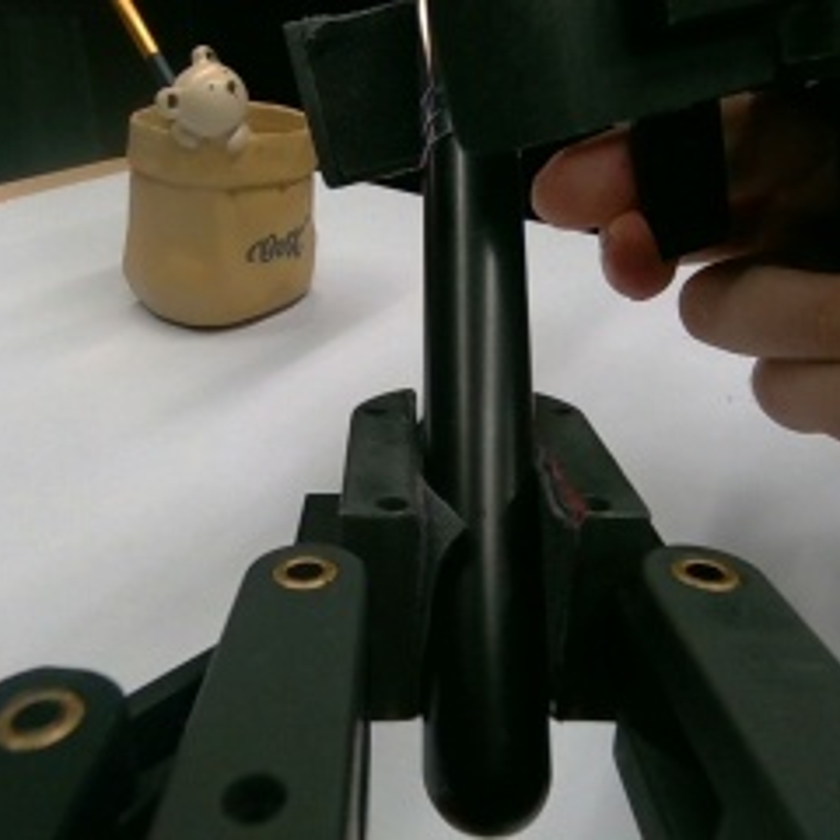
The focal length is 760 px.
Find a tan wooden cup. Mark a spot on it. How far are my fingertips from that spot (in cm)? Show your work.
Where the fingertips would meet: pixel (450, 471), depth ≈ 11.4 cm
Tan wooden cup: pixel (222, 236), depth ≈ 29.8 cm
Forward = object depth − fingertip depth = 29.8 − 11.4 = 18.4 cm
Right of the fingertips ≈ -7.4 cm
Down from the fingertips ≈ -8.0 cm
Straight-line distance = √(forward² + right² + down²) = √(18.4² + (-7.4)² + (-8.0)²) = 21.4 cm
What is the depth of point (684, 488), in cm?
25.1
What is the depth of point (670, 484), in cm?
25.2
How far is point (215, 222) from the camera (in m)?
0.296
